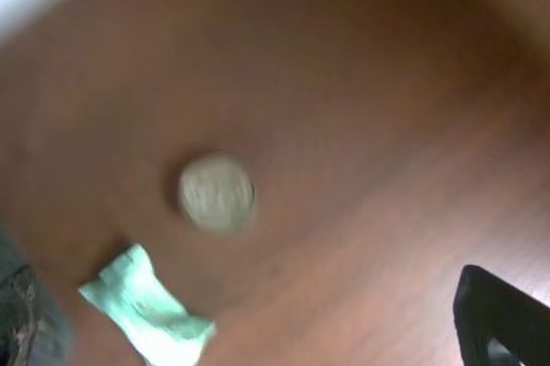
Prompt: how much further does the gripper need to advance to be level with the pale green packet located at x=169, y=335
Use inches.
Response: Approximately 7.7in.

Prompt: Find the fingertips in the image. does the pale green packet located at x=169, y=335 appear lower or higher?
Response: The pale green packet located at x=169, y=335 is lower in the image.

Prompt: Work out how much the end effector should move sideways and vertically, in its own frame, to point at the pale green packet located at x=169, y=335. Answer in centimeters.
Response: Shift 7.5cm to the left and 25.3cm down.

